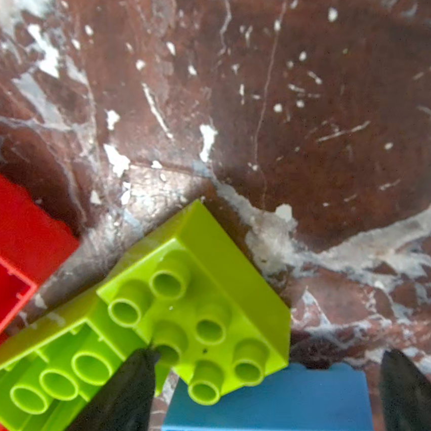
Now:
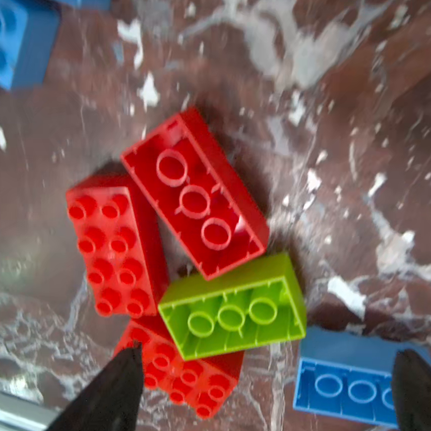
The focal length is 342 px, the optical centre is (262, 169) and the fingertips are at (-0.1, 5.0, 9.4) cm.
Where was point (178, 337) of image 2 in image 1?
[10, 421]
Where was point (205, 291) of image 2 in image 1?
[10, 354]
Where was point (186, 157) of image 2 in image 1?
out of view
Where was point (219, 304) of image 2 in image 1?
[39, 369]
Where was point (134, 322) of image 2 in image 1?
out of view
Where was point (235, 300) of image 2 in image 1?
[53, 359]
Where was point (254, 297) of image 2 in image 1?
[73, 352]
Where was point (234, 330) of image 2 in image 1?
[72, 399]
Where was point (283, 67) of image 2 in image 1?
out of view
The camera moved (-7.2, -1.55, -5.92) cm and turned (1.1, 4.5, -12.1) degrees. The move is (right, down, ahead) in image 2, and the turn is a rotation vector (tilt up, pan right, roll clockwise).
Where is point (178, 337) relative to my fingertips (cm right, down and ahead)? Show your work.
In image 1: (10, 421)
Lens distortion: small
Corrected for the turn = (10, 421) rotated by (-1.1, -4.5, 12.1) degrees = (-92, 383)
Parallax in x = -92 - 178 = -270 px
Pixels from centre = -92 - 262 = -354 px
Depth = (focal length * move right - pixels from centre * move ahead) / parallax = (342 * (-7.2) - (-354) * (-5.92)) / (-270) = (-2462.4 - 2095.68) / (-270) = -4558.08 / (-270) = 16.9 cm
Right of the camera ~ -4.2 cm
Down from the camera ~ 7.8 cm
From the fingertips = (right, down, depth) - fingertips = (-4.2, 7.8, 16.9) - (-0.1, 5.0, 9.4) = (-4.1, 2.8, 7.5) cm
Between the fingers? no
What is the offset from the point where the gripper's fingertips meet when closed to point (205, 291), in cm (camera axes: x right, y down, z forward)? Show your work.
In image 1: (10, 354)
Lens distortion: small
Corrected for the turn = (10, 354) rotated by (-1.1, -4.5, 12.1) degrees = (-74, 311)
Parallax in x = -74 - 205 = -279 px
Pixels from centre = -74 - 262 = -336 px
Depth = (focal length * move right - pixels from centre * move ahead) / parallax = (342 * (-7.2) - (-336) * (-5.92)) / (-279) = (-2462.4 - 1989.12) / (-279) = -4451.52 / (-279) = 16.0 cm
Right of the camera ~ -2.7 cm
Down from the camera ~ 5.3 cm
From the fingertips = (right, down, depth) - fingertips = (-2.7, 5.3, 16.0) - (-0.1, 5.0, 9.4) = (-2.6, 0.3, 6.6) cm
Between the fingers? no
